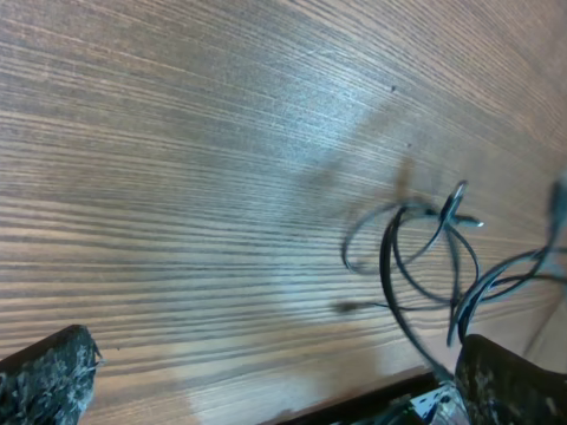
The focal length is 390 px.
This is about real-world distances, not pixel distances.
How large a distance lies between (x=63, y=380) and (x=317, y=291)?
0.820ft

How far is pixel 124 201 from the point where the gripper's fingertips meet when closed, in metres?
0.135

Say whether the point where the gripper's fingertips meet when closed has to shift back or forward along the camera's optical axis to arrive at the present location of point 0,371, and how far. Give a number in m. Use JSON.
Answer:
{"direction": "back", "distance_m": 0.028}

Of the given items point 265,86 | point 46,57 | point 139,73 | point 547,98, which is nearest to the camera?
point 46,57

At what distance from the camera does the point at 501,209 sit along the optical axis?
43.6 centimetres

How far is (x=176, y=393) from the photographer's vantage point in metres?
0.285

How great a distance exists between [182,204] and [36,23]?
0.345 feet

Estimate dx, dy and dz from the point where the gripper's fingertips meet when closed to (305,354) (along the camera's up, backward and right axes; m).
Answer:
(-0.098, -0.259, 0.022)

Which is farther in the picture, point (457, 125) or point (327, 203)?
point (457, 125)

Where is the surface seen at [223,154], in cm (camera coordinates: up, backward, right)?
(3.3, -21.5, -3.3)

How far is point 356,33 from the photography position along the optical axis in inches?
8.86

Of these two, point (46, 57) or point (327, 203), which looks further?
point (327, 203)

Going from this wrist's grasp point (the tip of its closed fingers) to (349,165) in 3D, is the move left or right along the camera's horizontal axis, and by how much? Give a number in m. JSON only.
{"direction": "right", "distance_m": 0.048}

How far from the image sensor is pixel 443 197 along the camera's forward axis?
1.175ft

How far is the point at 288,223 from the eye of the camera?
10.47 inches

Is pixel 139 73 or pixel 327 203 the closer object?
pixel 139 73

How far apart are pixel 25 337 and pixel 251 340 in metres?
0.155

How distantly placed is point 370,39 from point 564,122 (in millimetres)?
318

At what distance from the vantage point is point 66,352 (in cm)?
8.3

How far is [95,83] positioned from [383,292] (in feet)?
1.014

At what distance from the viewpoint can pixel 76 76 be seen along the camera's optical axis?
0.527 feet

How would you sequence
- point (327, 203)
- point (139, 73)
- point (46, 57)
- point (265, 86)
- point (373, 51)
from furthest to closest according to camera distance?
point (327, 203) → point (373, 51) → point (265, 86) → point (139, 73) → point (46, 57)

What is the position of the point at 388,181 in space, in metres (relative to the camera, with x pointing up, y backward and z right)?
(0.025, -0.303, 0.082)

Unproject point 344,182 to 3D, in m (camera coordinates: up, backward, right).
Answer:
(0.022, -0.277, 0.044)

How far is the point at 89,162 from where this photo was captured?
0.179 m

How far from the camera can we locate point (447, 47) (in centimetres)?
27.0

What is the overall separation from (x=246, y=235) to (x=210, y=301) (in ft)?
0.174
